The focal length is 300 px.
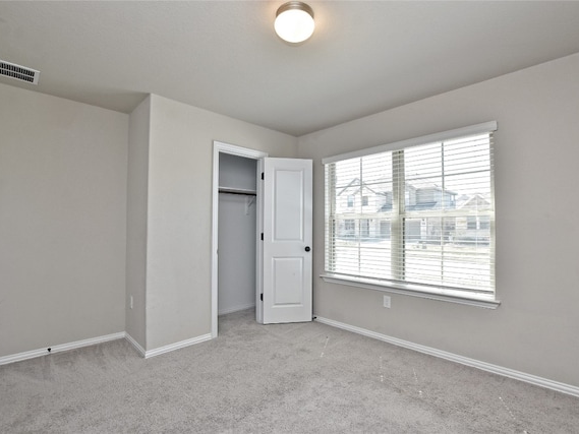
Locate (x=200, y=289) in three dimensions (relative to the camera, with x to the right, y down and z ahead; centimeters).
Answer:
(-98, 80, 334)

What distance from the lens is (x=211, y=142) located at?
345 centimetres

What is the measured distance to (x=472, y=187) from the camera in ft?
8.84

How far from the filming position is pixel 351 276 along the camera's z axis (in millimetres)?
3634

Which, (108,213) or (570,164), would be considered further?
(108,213)

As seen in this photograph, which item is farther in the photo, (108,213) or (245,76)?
(108,213)

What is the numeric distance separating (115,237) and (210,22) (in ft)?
8.34

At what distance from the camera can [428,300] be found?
2.96 metres

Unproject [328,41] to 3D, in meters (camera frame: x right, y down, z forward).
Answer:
(0.27, -1.24, 2.09)

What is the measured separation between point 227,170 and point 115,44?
7.76ft

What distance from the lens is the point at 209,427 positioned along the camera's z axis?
1871 mm

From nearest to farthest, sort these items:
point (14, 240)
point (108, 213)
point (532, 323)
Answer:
point (532, 323), point (14, 240), point (108, 213)

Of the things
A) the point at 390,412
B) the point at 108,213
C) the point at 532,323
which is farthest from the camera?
the point at 108,213

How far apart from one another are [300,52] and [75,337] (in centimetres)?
350

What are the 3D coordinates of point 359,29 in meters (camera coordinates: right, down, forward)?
(0.47, -1.24, 1.97)

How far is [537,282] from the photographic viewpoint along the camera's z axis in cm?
236

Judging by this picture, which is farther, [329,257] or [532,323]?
[329,257]

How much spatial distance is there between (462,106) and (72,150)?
12.8ft

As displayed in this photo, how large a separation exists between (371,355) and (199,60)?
120 inches

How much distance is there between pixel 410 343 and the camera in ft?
10.1

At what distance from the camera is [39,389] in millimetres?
2311

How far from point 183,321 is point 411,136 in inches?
122

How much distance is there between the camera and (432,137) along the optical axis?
9.55ft
